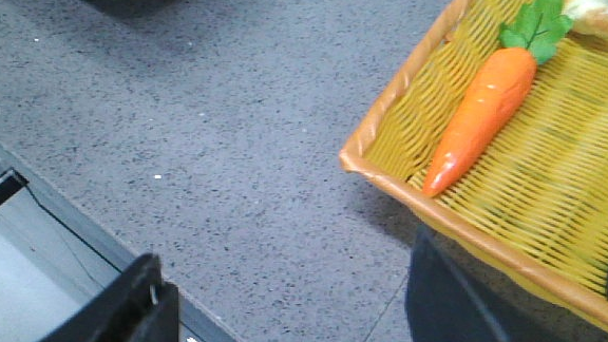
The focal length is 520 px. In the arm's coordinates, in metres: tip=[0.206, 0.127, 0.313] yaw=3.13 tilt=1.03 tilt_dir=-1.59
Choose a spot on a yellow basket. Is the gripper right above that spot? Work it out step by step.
Yellow basket: pixel (533, 210)
Where the gripper would land: below the picture
Gap right in the picture ≈ 0.168 m
Gap up in the picture ≈ 0.136 m
Picture right, in the arm's axes = (cos(yaw), sin(yaw)) = (cos(3.13), sin(3.13)) = (-1.000, 0.012)
Picture up, in the arm's axes = (-sin(yaw), cos(yaw)) = (-0.012, -1.000)
Move = gap right × picture right + gap up × picture up = 0.168 × (-1.000, 0.012) + 0.136 × (-0.012, -1.000) = (-0.170, -0.134) m
New position = tip + move = (0.206, 0.127) + (-0.170, -0.134) = (0.036, -0.007) m
Length of the move = √((-0.170)² + (-0.134)²) = 0.216 m
Lined up (within 0.02 m)? 0.216 ≥ 0.02, so no
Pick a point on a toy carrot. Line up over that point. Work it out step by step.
Toy carrot: pixel (498, 89)
Where the gripper would land: below the picture
Gap right in the picture ≈ 0.153 m
Gap up in the picture ≈ 0.212 m
Picture right, in the arm's axes = (cos(yaw), sin(yaw)) = (cos(3.13), sin(3.13)) = (-1.000, 0.012)
Picture up, in the arm's axes = (-sin(yaw), cos(yaw)) = (-0.012, -1.000)
Move = gap right × picture right + gap up × picture up = 0.153 × (-1.000, 0.012) + 0.212 × (-0.012, -1.000) = (-0.156, -0.210) m
New position = tip + move = (0.206, 0.127) + (-0.156, -0.210) = (0.050, -0.083) m
Length of the move = √((-0.156)² + (-0.210)²) = 0.262 m
Lined up before moving (within 0.02 m)? 0.262 ≥ 0.02, so no
